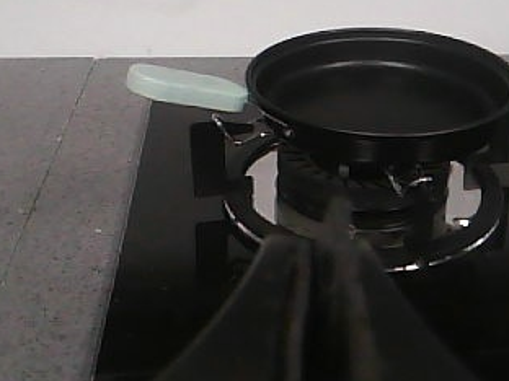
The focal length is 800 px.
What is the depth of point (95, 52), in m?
0.746
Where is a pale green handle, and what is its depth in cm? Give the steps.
Pixel: (162, 83)
Endpoints: (126, 78), (247, 98)
Apparent span = √((247 − 126)² + (98 − 78)²) = 123 px
Physical span ≈ 6.3 cm
Depth = focal length × physical span / apparent span = 800 × 6.3 / 123 = 41.0 cm
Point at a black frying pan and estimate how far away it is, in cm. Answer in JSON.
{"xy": [385, 98], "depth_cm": 53.1}
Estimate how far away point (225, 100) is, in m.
0.411
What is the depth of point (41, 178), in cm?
54.1
